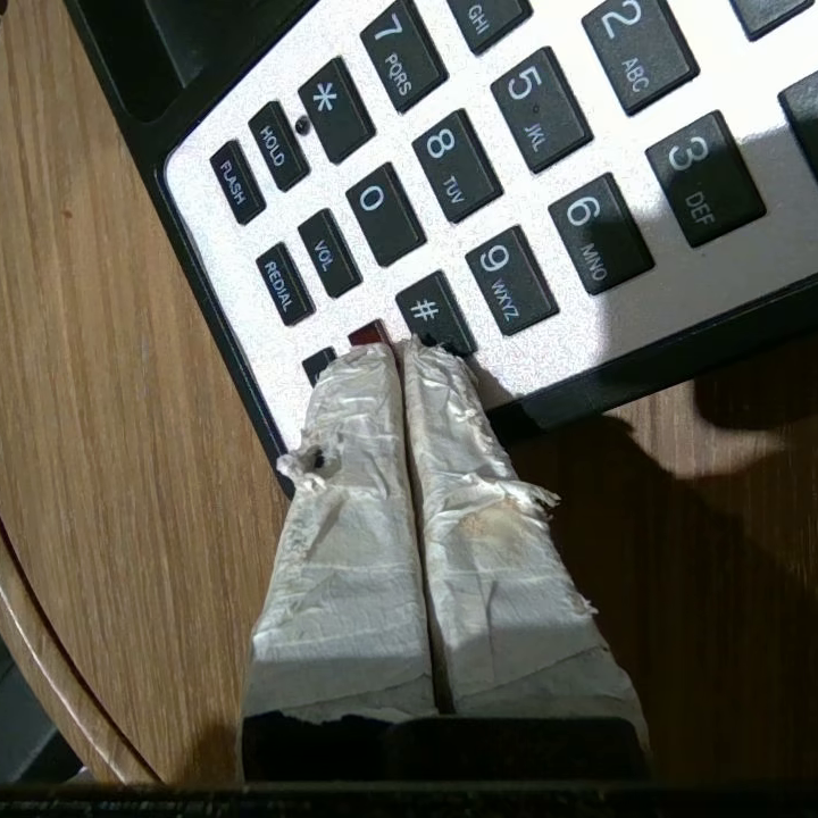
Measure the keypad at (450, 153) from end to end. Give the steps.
True span ≈ 1.5 cm
Edges: (435, 123), (477, 209)
Apparent span = √((477 - 435)² + (209 - 123)²) = 96 px
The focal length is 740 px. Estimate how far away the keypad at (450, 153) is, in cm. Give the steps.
Depth = focal length · true span / apparent span = 740 · 1.5 / 96 = 11.6 cm
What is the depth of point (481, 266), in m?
0.12
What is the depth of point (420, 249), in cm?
12.3
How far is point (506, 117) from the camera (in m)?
0.11
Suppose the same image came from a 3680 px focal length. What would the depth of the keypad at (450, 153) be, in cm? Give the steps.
Depth = focal length · true span / apparent span = 3680 · 1.5 / 96 = 57.5 cm
